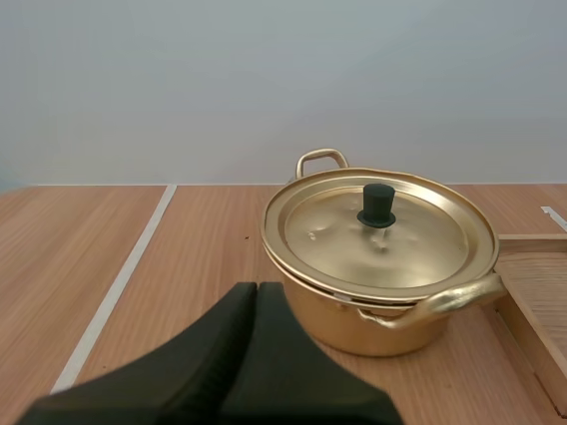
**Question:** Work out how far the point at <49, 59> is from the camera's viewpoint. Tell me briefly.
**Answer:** From the lens, the point at <49, 59> is about 42.8 cm away.

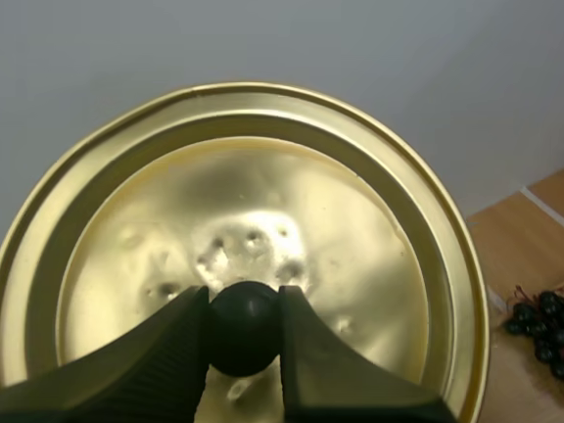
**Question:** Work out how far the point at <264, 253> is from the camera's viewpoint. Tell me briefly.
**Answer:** From the lens, the point at <264, 253> is about 14.0 cm away.

